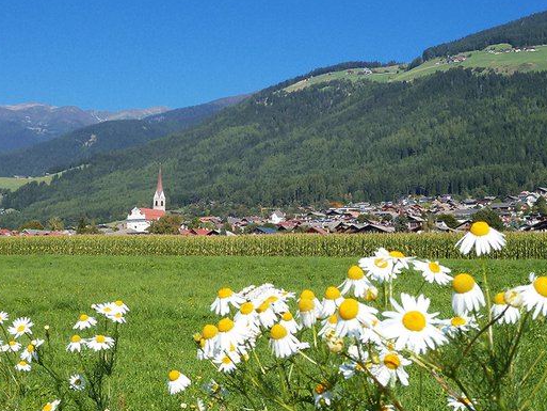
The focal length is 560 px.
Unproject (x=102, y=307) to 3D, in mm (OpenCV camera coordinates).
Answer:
(-1287, 773, 4260)

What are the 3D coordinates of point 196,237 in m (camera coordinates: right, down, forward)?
(-5.92, 2.48, 43.53)

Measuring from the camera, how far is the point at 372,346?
7.06 feet

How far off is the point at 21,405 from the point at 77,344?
1.68 feet

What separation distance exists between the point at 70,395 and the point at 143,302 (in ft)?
35.1

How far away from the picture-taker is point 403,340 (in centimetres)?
179

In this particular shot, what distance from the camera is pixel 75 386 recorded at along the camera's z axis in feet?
12.3

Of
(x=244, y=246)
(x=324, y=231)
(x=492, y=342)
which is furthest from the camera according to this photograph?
(x=324, y=231)

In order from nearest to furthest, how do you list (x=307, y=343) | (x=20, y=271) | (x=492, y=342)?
(x=492, y=342), (x=307, y=343), (x=20, y=271)

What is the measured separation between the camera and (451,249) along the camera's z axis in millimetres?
37181

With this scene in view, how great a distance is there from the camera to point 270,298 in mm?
2665

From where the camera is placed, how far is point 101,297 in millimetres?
16256

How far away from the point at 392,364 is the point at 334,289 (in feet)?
1.18

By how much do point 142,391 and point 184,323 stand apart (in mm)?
4893

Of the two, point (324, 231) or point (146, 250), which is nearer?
point (146, 250)

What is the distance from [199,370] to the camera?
313 inches

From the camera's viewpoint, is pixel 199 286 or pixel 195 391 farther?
pixel 199 286

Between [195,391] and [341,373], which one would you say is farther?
[195,391]

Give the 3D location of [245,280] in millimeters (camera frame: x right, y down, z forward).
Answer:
(-1020, 2749, 20768)

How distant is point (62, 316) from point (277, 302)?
467 inches

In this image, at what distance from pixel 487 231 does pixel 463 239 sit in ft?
0.32

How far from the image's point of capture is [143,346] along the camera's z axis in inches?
390

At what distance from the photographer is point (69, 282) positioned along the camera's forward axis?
20156 millimetres
